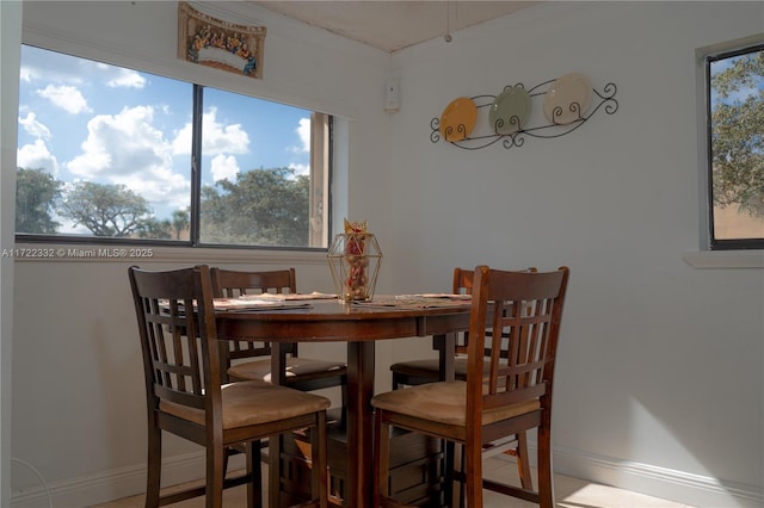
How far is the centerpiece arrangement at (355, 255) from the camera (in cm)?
211.3
